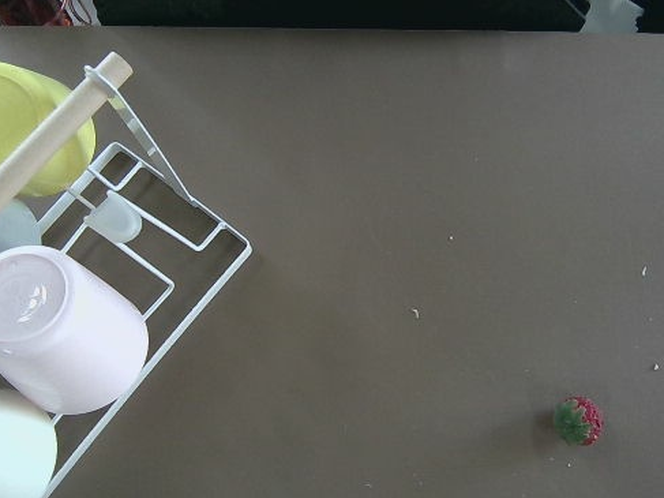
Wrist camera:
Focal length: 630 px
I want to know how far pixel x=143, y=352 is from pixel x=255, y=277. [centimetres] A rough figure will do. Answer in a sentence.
The segment joining pixel x=143, y=352 and pixel x=255, y=277 has a length of 12 centimetres.
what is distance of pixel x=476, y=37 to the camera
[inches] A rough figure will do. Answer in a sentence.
Seen from the camera, pixel x=476, y=37 lies at a depth of 20 inches.
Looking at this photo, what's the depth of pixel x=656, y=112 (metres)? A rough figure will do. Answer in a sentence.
The z-distance from the camera to pixel x=656, y=112 is 0.50 metres.
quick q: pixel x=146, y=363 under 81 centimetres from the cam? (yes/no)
yes
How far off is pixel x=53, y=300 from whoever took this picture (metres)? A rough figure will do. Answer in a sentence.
From where the picture was taken, pixel x=53, y=300 is about 0.30 metres away.
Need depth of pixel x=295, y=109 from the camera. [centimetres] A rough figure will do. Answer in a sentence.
Pixel x=295, y=109 has a depth from the camera of 50 centimetres.
